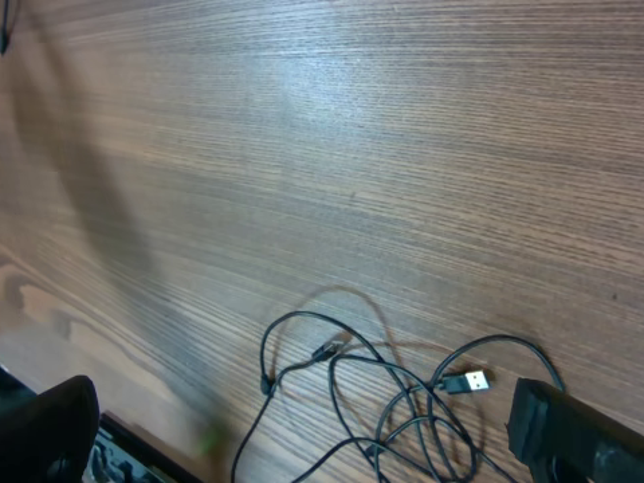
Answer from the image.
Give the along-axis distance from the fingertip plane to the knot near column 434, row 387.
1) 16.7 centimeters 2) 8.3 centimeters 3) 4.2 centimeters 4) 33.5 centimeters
1
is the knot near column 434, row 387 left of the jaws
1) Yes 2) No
2
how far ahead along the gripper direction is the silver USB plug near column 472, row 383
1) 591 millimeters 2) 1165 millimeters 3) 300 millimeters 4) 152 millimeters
4
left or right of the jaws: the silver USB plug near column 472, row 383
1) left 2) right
2
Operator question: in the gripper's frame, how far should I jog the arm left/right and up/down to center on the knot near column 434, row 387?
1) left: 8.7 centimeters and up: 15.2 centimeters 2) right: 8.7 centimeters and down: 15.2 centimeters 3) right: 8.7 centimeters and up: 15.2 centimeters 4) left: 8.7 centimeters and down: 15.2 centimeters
2
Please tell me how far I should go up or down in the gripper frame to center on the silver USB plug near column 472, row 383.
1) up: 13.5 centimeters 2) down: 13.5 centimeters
2
